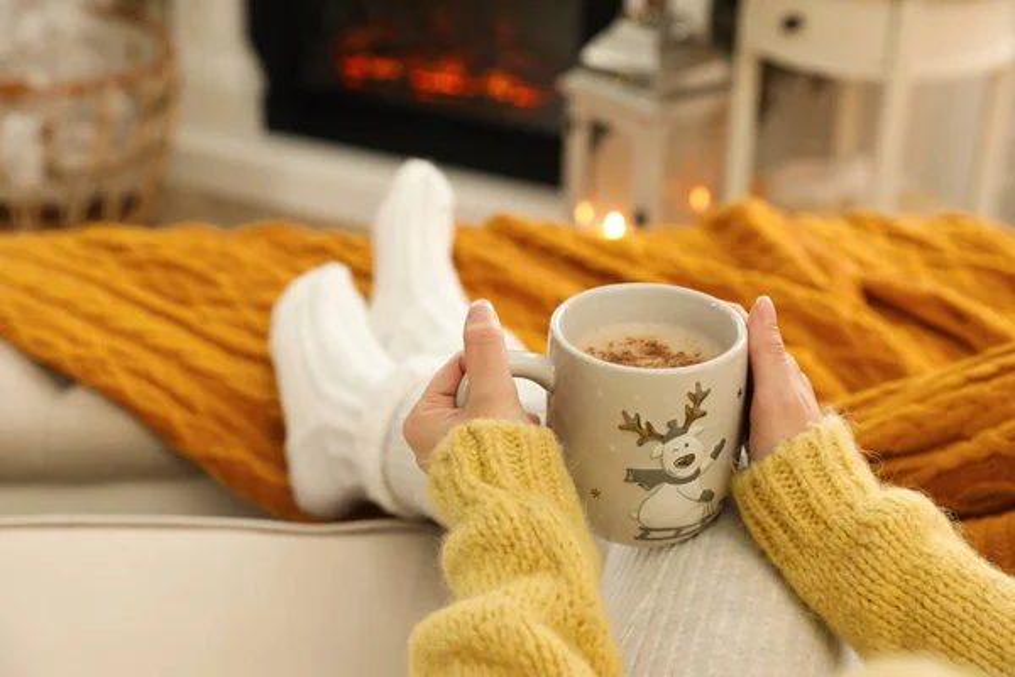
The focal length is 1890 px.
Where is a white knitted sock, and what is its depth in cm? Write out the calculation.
Pixel: (345, 400)
Edges: (312, 271), (389, 511)
Span in the image = sqrt((389 - 312)**2 + (511 - 271)**2) = 252 px
True span ~ 21.0 cm
Depth = focal length * true span / span in the image = 1890 * 21.0 / 252 = 157.5 cm
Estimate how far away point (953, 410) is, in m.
1.489
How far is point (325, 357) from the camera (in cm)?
161.9
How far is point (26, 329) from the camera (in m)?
1.684
